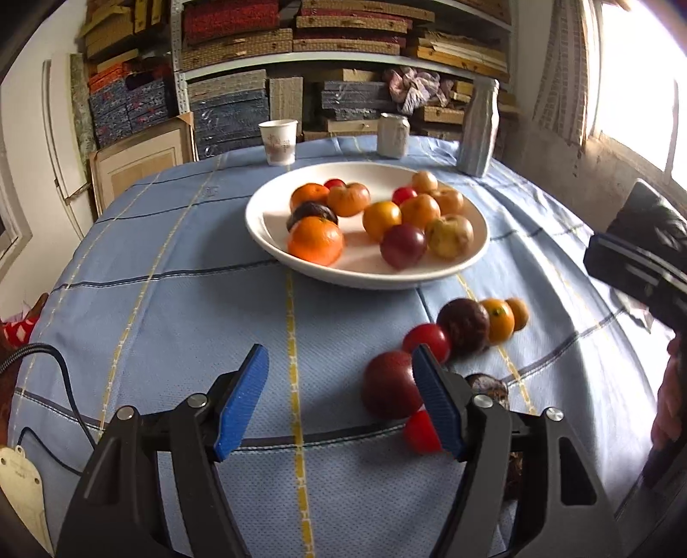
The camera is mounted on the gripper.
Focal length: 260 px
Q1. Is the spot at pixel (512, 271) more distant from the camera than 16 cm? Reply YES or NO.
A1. YES

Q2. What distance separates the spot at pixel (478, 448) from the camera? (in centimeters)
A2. Its depth is about 5.2 cm.

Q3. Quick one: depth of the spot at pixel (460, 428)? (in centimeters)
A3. Roughly 6.4 cm.

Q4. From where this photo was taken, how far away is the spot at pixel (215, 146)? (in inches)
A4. It's about 43.5 in away.

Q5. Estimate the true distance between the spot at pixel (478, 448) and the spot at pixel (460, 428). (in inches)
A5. Around 0.5 in, point to point.

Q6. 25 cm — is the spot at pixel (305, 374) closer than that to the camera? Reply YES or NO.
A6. YES

